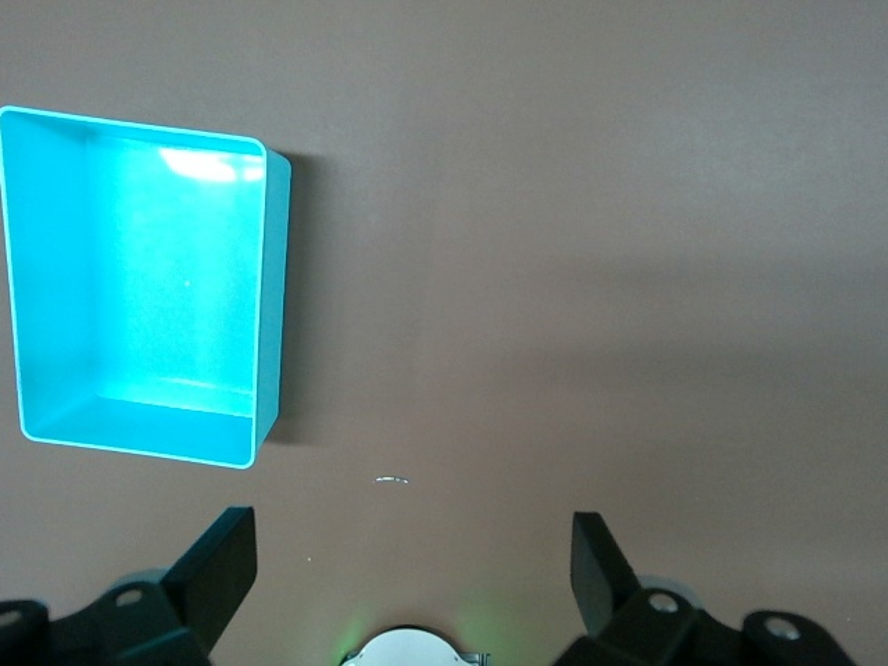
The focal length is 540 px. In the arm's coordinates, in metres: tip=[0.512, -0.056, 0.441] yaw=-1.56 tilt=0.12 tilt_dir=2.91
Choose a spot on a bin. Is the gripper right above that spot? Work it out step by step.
Bin: pixel (271, 299)
Spot straight below the gripper: (451, 311)
Gap right in the picture ≈ -0.183 m
Gap up in the picture ≈ 0.024 m
Picture right, in the arm's axes = (cos(yaw), sin(yaw)) = (cos(-1.56), sin(-1.56)) = (0.011, -1.000)
Picture up, in the arm's axes = (-sin(yaw), cos(yaw)) = (1.000, 0.011)
Move = gap right × picture right + gap up × picture up = -0.183 × (0.011, -1.000) + 0.024 × (1.000, 0.011) = (0.022, 0.183) m
New position = tip + move = (0.512, -0.056) + (0.022, 0.183) = (0.534, 0.127) m
Distance to move = √(0.022² + 0.183²) = 0.184 m
Lined up (within 0.02 m)? 0.184 ≥ 0.02, so no
